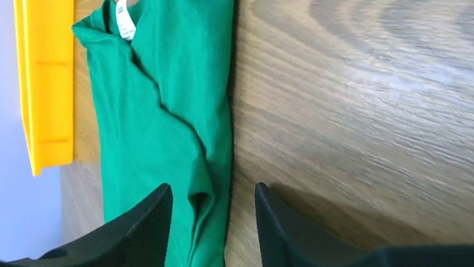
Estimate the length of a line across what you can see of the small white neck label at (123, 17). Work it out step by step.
True size ≈ 3.1 cm
Edges: (118, 0), (131, 40)
Size in pixels = √((131 - 118)² + (40 - 0)²) = 42 px
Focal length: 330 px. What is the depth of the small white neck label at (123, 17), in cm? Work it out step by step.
Distance from the camera = focal length × true size / size in pixels = 330 × 3.1 / 42 = 24.4 cm
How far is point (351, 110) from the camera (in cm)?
11.1
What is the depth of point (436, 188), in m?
0.090
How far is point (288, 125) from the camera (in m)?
0.136
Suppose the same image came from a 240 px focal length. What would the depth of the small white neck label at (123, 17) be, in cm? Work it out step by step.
Distance from the camera = focal length × true size / size in pixels = 240 × 3.1 / 42 = 17.7 cm
